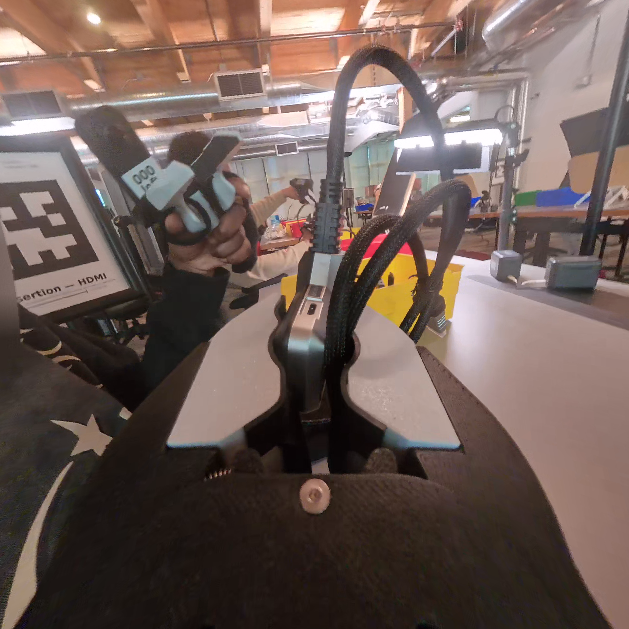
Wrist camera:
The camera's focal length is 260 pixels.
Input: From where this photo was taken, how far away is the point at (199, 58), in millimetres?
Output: 4048 millimetres
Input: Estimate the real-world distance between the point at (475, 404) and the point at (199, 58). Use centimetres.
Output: 589.2 centimetres
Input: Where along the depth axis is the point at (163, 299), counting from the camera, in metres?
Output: 0.339 metres
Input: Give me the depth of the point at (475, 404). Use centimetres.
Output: 7.3 centimetres
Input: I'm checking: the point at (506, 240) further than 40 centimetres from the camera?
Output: yes
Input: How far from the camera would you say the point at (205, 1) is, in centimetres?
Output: 314.9 centimetres
